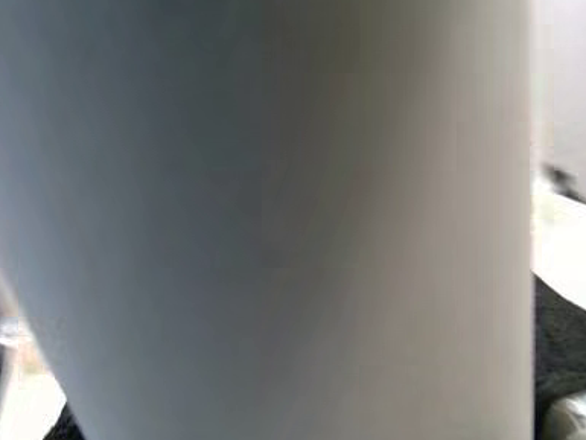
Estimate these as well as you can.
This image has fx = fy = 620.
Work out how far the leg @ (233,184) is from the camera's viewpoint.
about 1.7 in
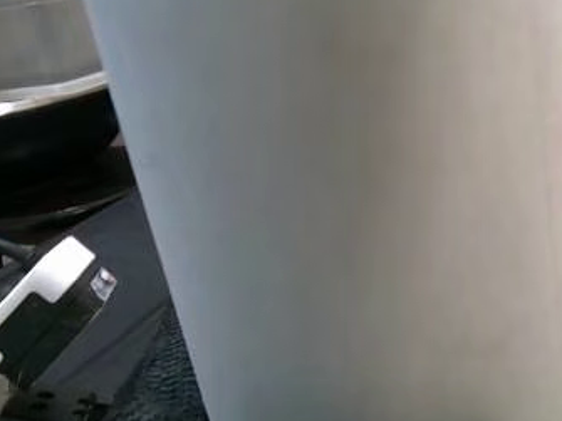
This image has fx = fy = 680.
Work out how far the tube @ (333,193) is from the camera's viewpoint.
about 2.2 in
